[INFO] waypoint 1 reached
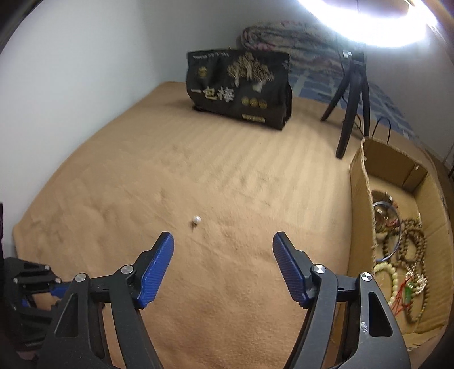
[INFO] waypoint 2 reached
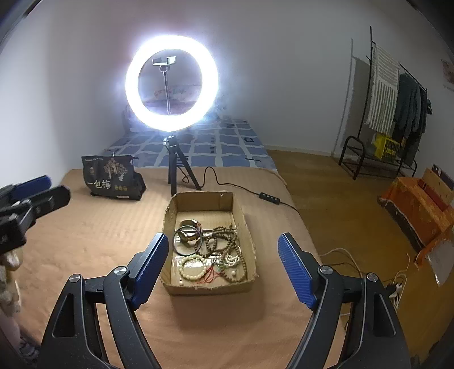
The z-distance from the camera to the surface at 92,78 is 0.638 m.
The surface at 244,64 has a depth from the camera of 1.316 m.
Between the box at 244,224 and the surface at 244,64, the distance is 1.558 m.
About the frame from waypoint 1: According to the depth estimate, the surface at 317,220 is 0.184 m from the camera.
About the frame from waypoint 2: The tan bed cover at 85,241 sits 0.352 m from the camera.
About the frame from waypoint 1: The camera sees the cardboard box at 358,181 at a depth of 0.168 m.
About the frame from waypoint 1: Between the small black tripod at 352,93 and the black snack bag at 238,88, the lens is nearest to the small black tripod.
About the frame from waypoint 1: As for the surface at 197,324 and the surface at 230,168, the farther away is the surface at 230,168.
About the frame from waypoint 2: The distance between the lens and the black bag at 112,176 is 0.485 m.
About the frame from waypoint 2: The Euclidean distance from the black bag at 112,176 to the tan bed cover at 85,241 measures 0.228 m.
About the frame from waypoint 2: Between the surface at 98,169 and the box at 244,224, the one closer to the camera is the box at 244,224.
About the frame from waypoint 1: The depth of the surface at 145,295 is 0.061 m.
